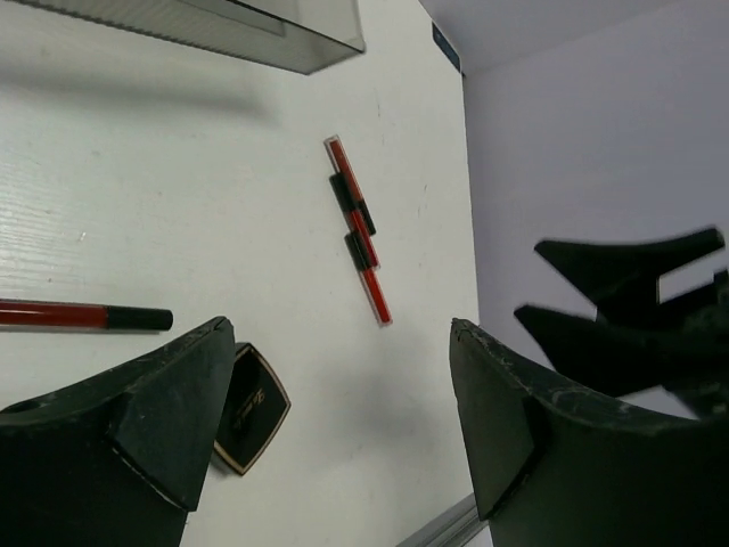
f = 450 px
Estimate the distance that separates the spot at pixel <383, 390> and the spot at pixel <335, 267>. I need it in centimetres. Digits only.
14.0

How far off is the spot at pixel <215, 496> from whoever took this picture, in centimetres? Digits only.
28.5

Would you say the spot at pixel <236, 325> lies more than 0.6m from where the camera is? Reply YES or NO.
NO

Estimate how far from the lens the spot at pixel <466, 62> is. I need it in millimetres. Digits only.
785

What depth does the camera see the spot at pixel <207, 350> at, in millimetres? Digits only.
124

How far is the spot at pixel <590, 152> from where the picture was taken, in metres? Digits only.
0.692

